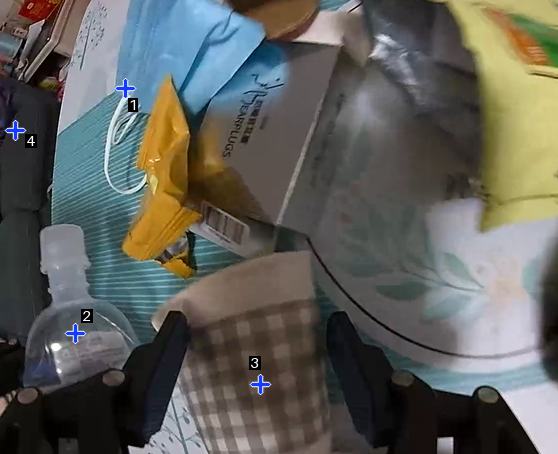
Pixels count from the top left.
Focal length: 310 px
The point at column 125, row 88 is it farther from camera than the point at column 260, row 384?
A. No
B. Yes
B
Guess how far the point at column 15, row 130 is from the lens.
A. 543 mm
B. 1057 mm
B
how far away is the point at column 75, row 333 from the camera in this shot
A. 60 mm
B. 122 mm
B
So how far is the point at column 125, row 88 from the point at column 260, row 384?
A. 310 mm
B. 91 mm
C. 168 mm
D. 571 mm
C
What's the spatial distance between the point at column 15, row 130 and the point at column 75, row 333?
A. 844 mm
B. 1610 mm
B
